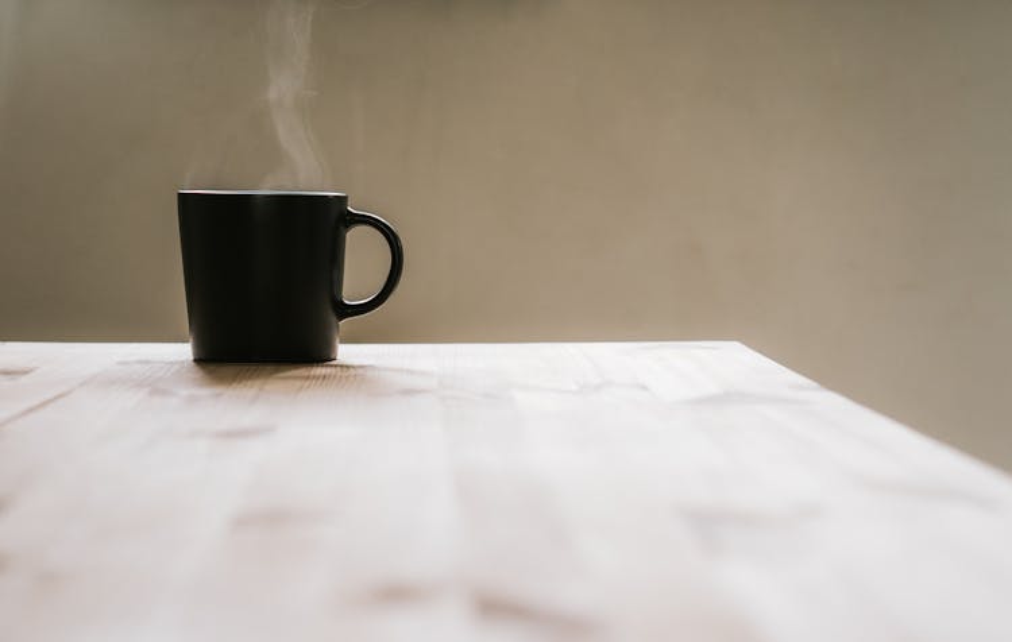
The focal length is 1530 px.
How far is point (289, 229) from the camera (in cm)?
80.2
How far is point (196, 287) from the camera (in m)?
0.809
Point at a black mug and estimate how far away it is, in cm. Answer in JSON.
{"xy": [270, 274], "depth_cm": 80.2}
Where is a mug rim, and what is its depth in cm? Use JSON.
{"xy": [258, 192], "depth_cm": 80.5}
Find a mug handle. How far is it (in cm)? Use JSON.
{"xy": [390, 278], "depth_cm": 84.5}
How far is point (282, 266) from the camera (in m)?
0.803
